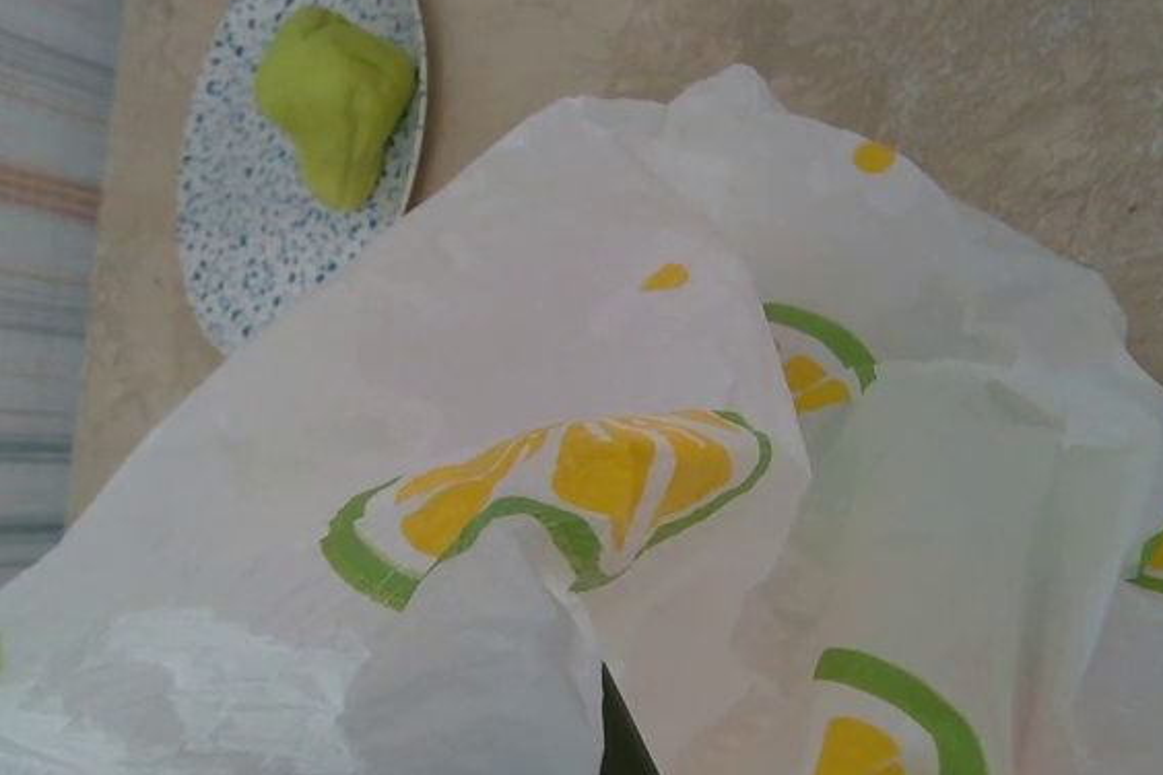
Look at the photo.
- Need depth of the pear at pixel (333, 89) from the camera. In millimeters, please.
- 360 millimeters.
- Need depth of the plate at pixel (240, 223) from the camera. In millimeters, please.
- 510 millimeters.
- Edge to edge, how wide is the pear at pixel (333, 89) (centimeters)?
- 6.6 centimeters.
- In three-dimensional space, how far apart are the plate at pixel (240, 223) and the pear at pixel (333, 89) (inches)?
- 7.1 inches.
